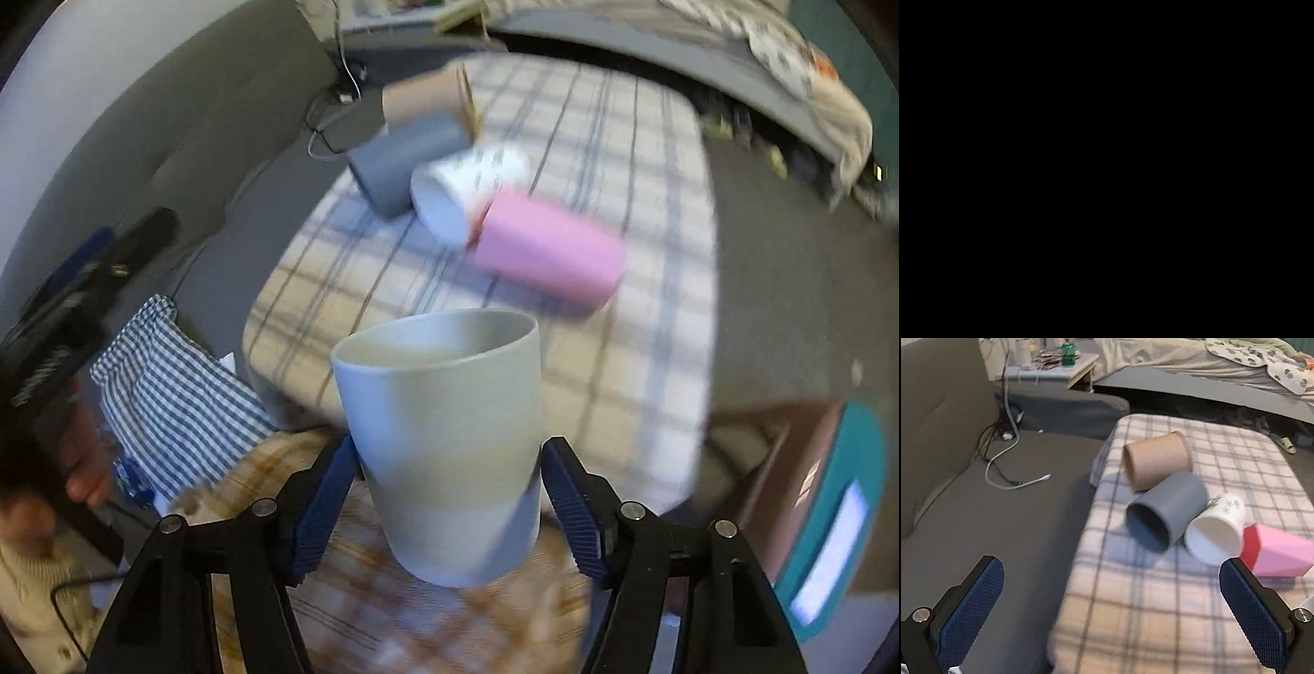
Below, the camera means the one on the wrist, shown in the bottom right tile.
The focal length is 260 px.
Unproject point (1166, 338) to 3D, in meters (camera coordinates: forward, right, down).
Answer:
(1.362, 0.365, -1.025)

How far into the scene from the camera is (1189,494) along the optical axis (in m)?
0.318

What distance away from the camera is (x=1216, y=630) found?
247mm

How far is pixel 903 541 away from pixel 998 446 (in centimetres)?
48.0

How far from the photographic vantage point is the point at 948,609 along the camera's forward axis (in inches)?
2.80

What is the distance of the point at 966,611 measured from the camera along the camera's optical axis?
77 mm

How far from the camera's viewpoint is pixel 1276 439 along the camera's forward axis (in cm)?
158.9

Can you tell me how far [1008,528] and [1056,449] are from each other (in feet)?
1.201

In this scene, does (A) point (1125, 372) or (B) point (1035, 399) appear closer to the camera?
(B) point (1035, 399)

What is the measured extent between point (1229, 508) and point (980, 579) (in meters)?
0.284

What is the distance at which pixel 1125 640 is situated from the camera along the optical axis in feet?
0.798

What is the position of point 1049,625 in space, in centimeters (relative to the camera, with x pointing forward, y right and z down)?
(45.6, -10.9, 22.6)

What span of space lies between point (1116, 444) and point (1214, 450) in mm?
208

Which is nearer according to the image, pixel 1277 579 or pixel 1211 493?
pixel 1277 579

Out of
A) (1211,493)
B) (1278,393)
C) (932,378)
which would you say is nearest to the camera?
(1211,493)

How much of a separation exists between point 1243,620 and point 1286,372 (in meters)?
1.769

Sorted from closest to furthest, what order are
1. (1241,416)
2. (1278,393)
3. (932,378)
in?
(932,378)
(1278,393)
(1241,416)

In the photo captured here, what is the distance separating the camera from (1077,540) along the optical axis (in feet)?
1.979

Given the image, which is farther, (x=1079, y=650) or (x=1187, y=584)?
(x=1187, y=584)

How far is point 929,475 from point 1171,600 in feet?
2.353

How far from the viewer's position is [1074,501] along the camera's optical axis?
27.21 inches

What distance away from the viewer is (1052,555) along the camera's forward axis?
1.870 feet

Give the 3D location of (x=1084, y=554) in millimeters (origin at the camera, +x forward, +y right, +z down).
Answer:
(322, -29, 60)
